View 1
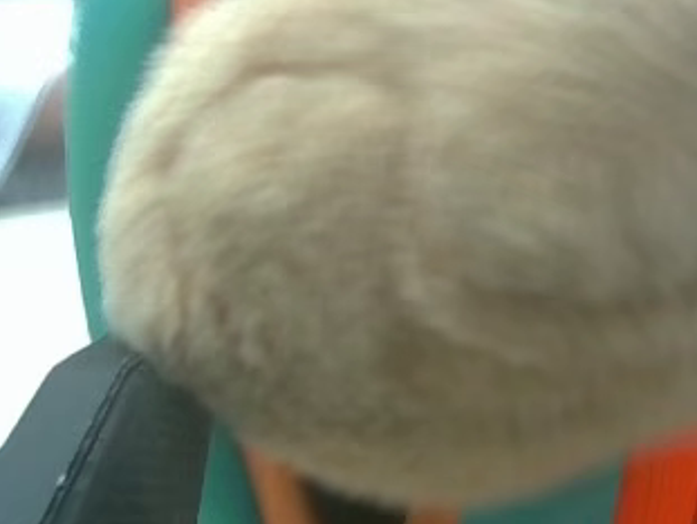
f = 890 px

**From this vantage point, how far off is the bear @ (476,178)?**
~6.8 cm

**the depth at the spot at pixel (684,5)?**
~6.9 cm

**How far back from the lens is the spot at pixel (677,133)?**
~6.9 cm

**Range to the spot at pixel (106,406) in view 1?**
~7.2 cm

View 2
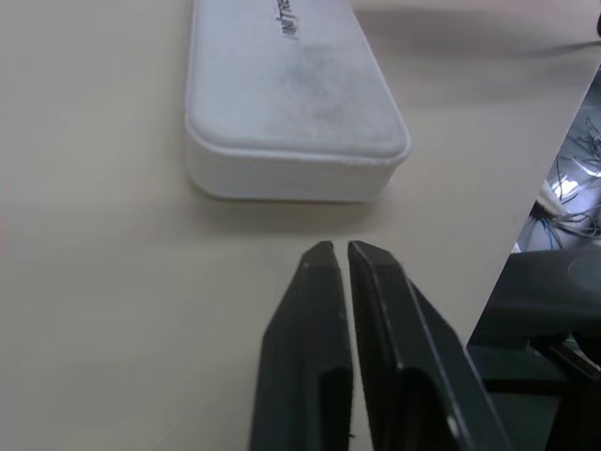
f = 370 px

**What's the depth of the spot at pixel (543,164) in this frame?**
~20.6 cm

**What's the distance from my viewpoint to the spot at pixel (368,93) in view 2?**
~14.2 cm

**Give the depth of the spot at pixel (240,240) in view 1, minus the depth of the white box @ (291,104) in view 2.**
-5.3 cm

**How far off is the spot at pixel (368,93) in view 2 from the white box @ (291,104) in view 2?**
~3.4 cm

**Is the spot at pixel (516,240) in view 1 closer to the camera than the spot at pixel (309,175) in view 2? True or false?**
true

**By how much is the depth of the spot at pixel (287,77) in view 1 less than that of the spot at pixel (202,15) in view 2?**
7.7 cm

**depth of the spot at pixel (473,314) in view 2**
~13.2 cm

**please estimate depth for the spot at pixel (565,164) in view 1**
~6.8 cm

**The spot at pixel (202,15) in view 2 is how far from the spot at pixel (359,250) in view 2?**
~12.8 cm

